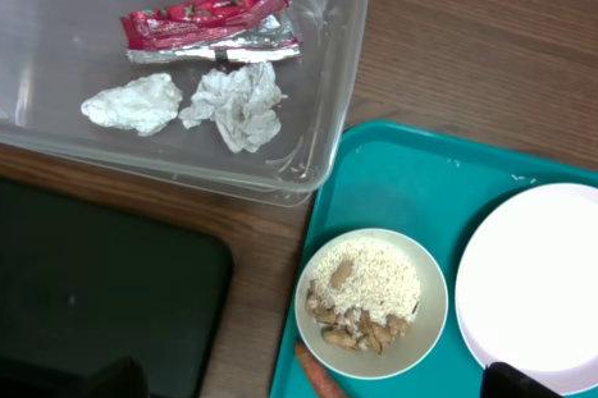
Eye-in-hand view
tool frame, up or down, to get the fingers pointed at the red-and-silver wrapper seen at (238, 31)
Go up.

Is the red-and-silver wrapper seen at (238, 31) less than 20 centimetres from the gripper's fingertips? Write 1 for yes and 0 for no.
0

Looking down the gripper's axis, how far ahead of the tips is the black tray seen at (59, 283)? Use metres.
Close to 0.228 metres.

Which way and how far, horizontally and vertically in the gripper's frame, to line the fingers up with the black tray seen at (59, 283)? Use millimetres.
Move the gripper 219 millimetres left and 124 millimetres down.

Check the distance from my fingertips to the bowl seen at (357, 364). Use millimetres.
Approximately 257 millimetres.

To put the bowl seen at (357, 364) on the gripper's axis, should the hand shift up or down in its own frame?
To aim directly at the bowl seen at (357, 364), the end effector must shift, in its own frame, down.

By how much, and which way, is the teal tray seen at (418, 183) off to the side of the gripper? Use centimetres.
Maybe 9.0 centimetres right.

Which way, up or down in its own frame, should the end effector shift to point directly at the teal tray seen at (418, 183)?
In the gripper's frame, pointing straight at the teal tray seen at (418, 183) requires the gripper to move down.

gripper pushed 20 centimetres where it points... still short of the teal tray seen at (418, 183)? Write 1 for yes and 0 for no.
1

